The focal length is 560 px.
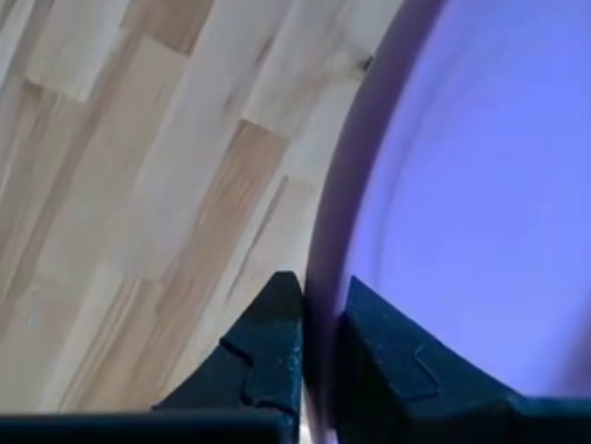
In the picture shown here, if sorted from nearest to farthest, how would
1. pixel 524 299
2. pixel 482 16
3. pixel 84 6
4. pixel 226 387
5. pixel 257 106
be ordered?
pixel 226 387, pixel 482 16, pixel 524 299, pixel 84 6, pixel 257 106

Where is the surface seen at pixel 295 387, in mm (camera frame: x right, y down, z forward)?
(0, 19, 65)

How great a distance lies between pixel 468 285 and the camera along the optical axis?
0.15m

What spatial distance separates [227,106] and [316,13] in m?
0.08

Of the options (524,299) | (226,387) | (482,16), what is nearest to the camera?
(226,387)

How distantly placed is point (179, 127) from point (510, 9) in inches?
9.53

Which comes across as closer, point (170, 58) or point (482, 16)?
point (482, 16)

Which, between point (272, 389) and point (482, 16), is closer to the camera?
point (272, 389)

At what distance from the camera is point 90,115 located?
12.37 inches

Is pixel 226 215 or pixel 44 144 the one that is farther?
pixel 226 215

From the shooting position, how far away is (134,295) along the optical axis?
1.172 ft

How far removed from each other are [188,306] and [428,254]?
0.26 meters

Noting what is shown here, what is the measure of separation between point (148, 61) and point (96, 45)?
0.098 ft

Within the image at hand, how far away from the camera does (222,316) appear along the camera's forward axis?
38.7 cm

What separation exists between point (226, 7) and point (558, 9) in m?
0.23

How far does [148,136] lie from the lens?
0.33 m

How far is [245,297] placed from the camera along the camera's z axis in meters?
0.39

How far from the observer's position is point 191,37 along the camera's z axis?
32.4 centimetres

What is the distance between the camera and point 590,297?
19.1cm

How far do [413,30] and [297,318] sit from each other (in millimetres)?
48

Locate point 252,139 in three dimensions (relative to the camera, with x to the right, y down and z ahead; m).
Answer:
(-0.028, -0.053, 0.357)

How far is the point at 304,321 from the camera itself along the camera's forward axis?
0.297ft

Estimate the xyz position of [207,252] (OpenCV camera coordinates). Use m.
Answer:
(-0.058, 0.020, 0.368)
